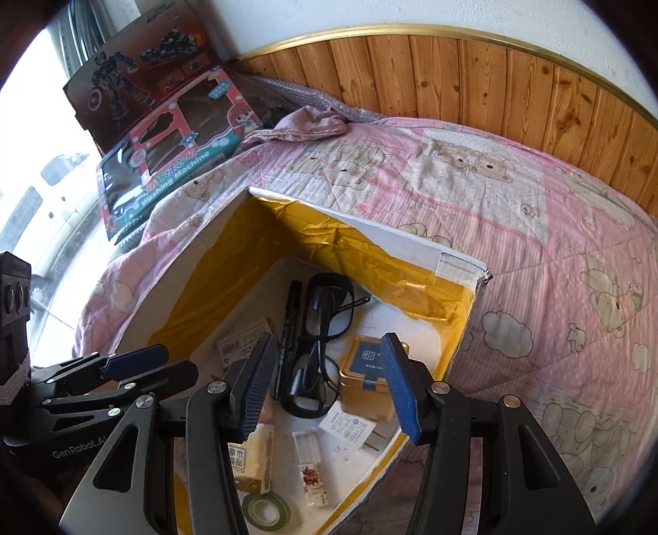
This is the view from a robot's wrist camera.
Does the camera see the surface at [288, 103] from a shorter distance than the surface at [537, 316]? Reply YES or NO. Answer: NO
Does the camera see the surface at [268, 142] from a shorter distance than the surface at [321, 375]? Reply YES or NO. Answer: NO
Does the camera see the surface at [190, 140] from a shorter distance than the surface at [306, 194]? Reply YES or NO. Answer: NO
